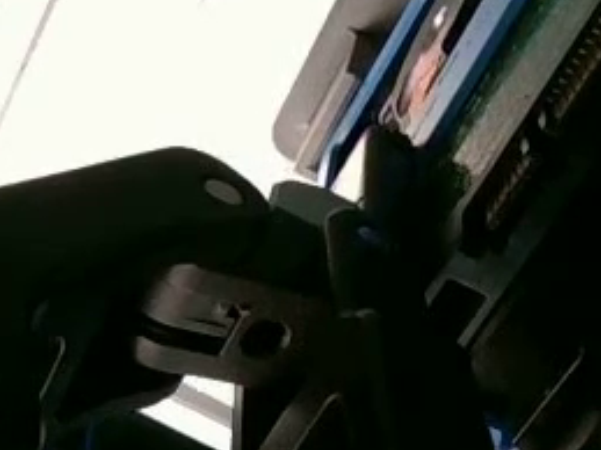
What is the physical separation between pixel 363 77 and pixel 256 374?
17.2 centimetres

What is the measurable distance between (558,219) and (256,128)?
0.195 m

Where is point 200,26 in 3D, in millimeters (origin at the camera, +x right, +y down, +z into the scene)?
(-30, -60, 289)

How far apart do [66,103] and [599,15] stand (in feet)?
0.740

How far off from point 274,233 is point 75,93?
0.662ft

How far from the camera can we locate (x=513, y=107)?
126mm

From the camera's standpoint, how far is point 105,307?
103mm

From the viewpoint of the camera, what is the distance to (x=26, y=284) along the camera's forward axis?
0.090m

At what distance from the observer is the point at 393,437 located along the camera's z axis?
0.081 meters

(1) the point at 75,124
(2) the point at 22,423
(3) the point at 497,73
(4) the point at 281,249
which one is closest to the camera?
(2) the point at 22,423

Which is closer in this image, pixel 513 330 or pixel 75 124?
pixel 513 330

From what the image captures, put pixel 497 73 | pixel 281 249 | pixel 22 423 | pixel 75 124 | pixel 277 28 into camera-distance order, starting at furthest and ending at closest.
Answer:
pixel 75 124 > pixel 277 28 > pixel 497 73 > pixel 281 249 > pixel 22 423

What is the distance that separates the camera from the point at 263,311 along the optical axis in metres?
0.113

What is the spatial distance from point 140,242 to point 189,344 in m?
0.017

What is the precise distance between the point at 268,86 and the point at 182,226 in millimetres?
193

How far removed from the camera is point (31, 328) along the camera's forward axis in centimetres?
8.5

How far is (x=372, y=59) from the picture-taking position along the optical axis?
0.277 m

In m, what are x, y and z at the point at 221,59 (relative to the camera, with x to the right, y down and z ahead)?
(-0.024, -0.051, 0.293)

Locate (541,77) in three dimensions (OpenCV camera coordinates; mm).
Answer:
(32, -19, 120)

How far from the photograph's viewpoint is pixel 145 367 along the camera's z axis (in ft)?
0.366

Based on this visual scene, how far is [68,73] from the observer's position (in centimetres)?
30.1

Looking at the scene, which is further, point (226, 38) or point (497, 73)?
point (226, 38)
